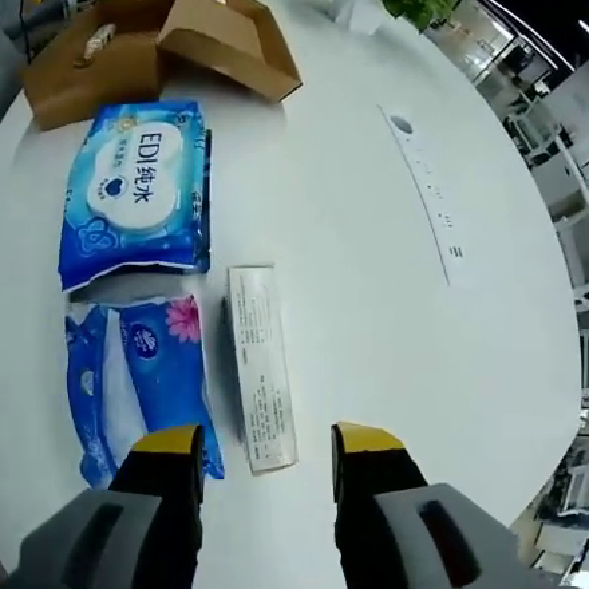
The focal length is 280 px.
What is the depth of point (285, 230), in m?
0.242
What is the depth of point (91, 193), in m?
0.173
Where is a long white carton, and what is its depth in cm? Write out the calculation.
Position in the image: (253, 291)
Opposite edges: (238, 371), (286, 364)
Apparent span = sqrt((286 - 238)^2 + (371 - 364)^2) = 49 px
True span: about 2.7 cm
Depth = focal length * true span / apparent span = 280 * 2.7 / 49 = 15.4 cm
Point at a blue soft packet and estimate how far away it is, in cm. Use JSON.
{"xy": [161, 328], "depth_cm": 15.9}
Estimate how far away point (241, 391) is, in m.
0.144
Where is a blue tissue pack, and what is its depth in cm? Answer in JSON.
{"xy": [139, 174], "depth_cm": 18.3}
